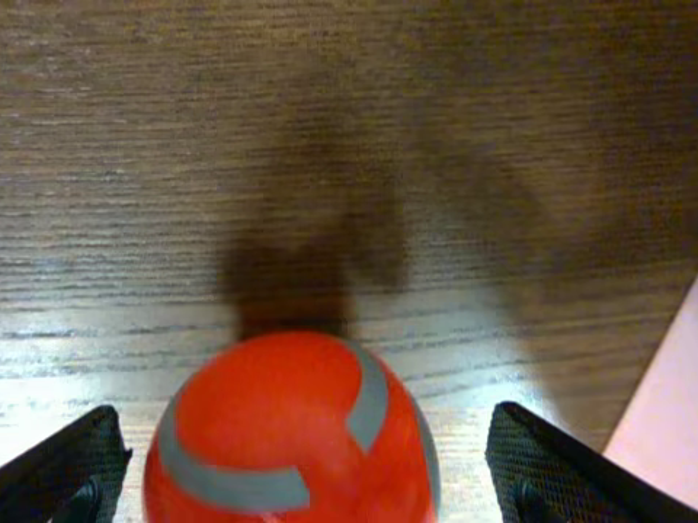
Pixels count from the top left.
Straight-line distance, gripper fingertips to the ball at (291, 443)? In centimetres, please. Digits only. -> 1.7
